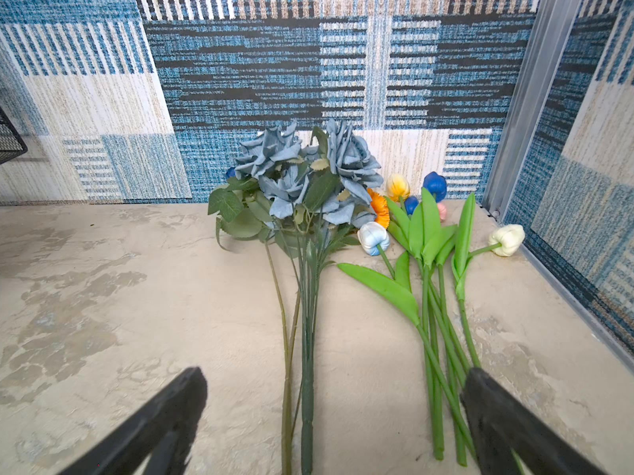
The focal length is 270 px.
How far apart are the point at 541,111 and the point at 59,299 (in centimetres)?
66.5

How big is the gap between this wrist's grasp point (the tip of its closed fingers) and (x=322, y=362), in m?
0.147

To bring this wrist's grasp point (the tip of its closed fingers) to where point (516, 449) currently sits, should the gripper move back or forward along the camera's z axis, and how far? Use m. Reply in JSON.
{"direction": "back", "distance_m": 0.028}

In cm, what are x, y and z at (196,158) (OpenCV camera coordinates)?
(-21.3, -13.2, 49.2)

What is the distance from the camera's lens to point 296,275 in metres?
0.319

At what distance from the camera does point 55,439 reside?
201 millimetres

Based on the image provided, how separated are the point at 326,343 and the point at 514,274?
0.772ft

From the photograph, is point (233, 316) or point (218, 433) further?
point (233, 316)

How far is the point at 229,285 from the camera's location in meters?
0.317

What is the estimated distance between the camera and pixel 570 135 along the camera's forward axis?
1.071ft

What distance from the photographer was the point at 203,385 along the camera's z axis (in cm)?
9.9

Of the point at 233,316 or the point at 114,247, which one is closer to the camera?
the point at 233,316

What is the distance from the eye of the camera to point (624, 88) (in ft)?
0.857

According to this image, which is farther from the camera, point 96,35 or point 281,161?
point 96,35

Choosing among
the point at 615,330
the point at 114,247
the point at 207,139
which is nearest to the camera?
the point at 615,330

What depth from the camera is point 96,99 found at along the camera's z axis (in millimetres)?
455

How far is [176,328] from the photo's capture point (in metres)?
0.271

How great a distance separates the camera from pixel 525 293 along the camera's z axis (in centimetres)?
27.8

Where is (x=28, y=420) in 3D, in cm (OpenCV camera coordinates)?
(-21.1, 12.6, 21.3)

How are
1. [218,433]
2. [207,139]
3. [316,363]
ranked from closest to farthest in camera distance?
[218,433]
[316,363]
[207,139]

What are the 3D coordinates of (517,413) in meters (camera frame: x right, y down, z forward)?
(0.054, 0.044, 0.069)

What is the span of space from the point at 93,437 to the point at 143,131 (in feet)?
1.413

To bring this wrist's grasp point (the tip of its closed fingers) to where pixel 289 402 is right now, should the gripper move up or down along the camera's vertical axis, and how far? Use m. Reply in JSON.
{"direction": "down", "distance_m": 0.069}

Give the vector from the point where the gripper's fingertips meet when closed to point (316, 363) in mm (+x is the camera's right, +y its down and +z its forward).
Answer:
(-5, 52, 137)

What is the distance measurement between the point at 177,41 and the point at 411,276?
455 millimetres

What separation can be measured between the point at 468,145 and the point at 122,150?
1.986 feet

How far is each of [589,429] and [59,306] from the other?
1.592 feet
